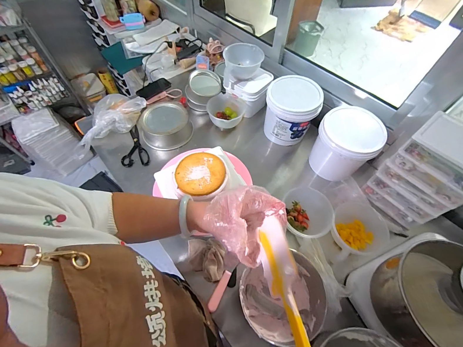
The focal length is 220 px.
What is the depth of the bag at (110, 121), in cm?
94.1
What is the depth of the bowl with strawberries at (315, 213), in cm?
71.0
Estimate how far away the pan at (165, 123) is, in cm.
93.3
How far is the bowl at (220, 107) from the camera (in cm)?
94.0
